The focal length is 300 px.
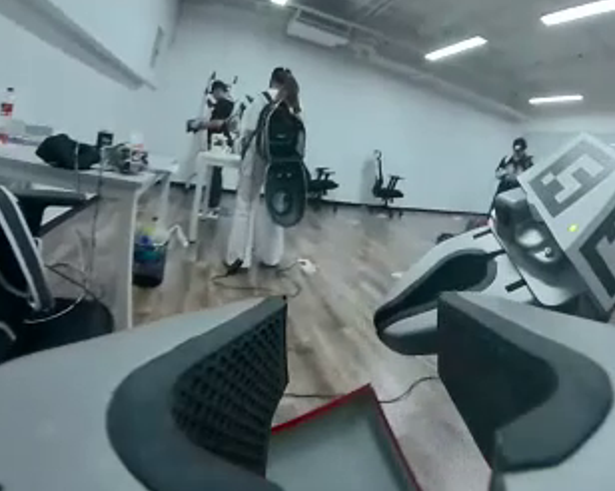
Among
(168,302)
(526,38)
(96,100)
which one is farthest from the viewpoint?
(526,38)

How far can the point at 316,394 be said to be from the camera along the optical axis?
1.28 metres

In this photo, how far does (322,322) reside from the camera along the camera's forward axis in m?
1.84

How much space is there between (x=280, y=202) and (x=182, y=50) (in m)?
3.55

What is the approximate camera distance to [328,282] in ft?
7.83

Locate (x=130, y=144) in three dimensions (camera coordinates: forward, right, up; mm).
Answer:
(1055, -682, 341)

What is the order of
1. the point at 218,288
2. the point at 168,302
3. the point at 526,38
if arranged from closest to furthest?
1. the point at 168,302
2. the point at 218,288
3. the point at 526,38

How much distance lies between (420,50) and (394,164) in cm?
215.1

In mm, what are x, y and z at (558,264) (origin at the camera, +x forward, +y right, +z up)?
(148, 145, -21)

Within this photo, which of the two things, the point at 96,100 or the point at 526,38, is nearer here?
the point at 96,100

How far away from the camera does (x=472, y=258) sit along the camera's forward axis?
21.8 centimetres

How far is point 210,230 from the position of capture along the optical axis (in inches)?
121.05

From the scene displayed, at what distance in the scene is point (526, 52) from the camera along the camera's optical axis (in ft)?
12.46

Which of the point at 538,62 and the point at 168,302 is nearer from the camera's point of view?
the point at 168,302

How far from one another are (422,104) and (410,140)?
77.4 centimetres

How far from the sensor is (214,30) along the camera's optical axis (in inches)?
153.79

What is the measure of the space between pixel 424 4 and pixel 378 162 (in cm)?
283.2

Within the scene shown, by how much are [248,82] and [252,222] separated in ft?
10.32

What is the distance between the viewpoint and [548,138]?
15.654 ft

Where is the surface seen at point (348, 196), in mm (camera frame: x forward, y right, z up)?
(5333, 718, 851)

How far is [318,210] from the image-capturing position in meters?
4.92

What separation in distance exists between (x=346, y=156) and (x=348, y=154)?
0.05 metres

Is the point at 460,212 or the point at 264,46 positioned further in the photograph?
the point at 460,212
